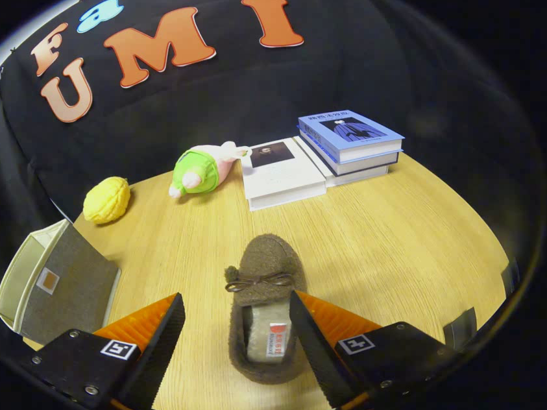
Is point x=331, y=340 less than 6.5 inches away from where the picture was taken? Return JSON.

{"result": true}

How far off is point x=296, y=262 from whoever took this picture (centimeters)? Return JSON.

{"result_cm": 24.6}

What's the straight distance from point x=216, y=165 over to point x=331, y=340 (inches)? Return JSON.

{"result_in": 17.7}

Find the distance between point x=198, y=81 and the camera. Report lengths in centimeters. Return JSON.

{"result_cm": 56.8}

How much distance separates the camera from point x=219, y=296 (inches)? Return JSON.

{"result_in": 11.0}

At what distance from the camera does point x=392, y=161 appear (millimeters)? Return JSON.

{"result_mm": 407}

